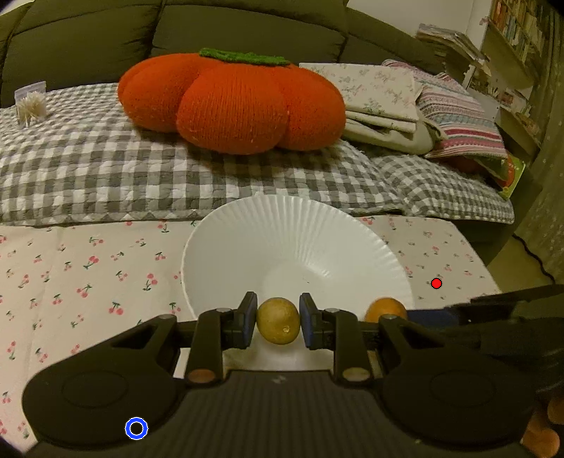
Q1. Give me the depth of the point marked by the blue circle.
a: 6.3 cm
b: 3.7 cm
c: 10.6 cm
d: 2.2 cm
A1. b

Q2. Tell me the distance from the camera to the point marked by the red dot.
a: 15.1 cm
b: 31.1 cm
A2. b

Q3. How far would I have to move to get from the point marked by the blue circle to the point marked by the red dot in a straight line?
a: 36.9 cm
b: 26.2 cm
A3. a

